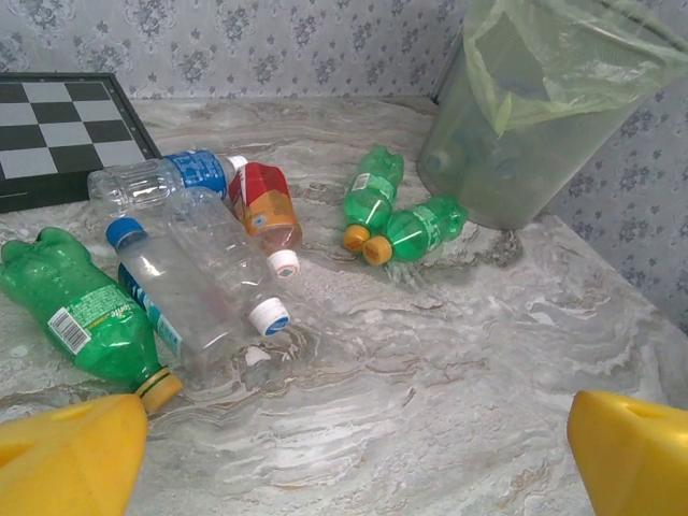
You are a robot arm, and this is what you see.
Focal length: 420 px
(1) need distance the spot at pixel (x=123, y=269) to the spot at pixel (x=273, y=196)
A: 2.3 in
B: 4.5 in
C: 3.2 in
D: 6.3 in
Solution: D: 6.3 in
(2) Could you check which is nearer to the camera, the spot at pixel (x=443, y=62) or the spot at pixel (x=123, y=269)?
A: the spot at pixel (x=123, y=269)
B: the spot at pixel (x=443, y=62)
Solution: A: the spot at pixel (x=123, y=269)
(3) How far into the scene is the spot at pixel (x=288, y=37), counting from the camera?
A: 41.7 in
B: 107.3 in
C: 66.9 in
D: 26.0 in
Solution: D: 26.0 in
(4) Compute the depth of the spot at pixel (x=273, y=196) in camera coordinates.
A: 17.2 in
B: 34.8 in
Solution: A: 17.2 in
